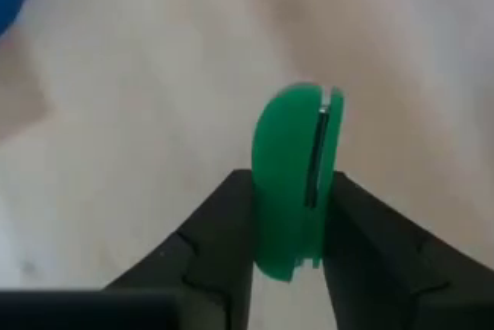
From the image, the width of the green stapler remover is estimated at 0.6 inches.
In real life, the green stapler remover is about 1.6 inches long.
